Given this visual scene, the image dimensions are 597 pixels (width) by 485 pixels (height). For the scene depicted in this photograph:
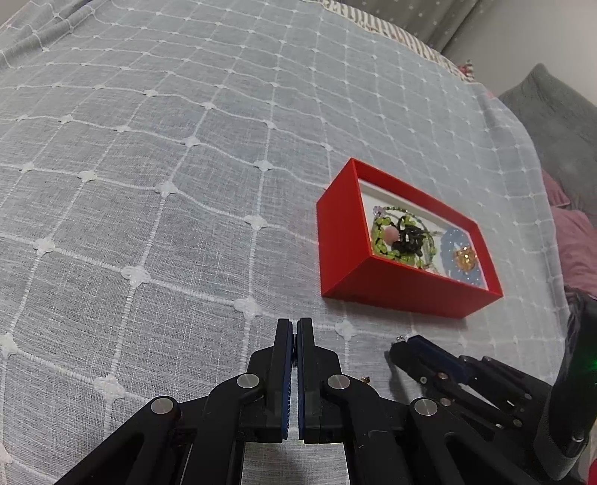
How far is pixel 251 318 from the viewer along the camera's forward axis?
0.16 meters

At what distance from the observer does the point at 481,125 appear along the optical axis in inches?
22.54

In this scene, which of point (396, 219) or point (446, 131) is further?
point (446, 131)

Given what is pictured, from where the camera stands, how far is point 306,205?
0.24 meters

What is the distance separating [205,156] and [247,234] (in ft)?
0.29

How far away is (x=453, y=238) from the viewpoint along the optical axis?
0.24 metres

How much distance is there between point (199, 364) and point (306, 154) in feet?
0.75

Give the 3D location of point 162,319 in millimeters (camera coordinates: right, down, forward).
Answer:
(-78, 40, 139)

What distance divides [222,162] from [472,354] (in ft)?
1.02

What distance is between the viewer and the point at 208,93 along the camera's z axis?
0.28 m

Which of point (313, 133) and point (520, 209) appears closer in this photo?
point (313, 133)

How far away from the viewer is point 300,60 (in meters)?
0.45

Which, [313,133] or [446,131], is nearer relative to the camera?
[313,133]

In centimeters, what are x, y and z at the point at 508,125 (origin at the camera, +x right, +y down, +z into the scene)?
(58.2, -34.4, 53.3)

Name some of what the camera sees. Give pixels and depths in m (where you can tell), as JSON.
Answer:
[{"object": "red box", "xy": [373, 269], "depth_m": 0.164}, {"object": "pink cushion", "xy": [575, 246]}, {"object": "loose gold earring", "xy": [366, 379]}]

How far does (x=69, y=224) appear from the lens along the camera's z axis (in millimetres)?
138

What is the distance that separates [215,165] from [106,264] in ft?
0.41

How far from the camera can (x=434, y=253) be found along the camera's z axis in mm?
221
